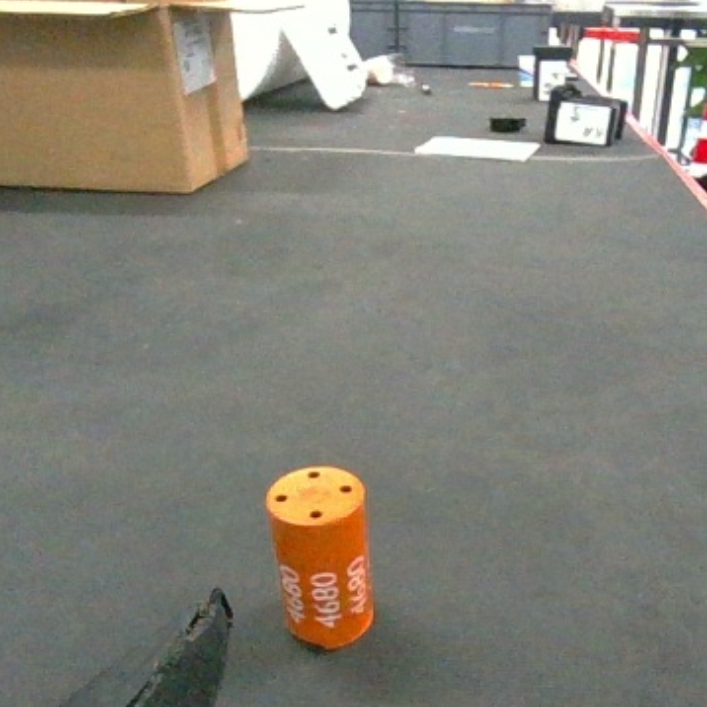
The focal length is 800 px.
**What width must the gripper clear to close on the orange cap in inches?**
About 1.6 inches.

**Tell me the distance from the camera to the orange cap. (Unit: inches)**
14.1 inches from the camera.

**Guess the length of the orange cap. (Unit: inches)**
Looks like 3.5 inches.

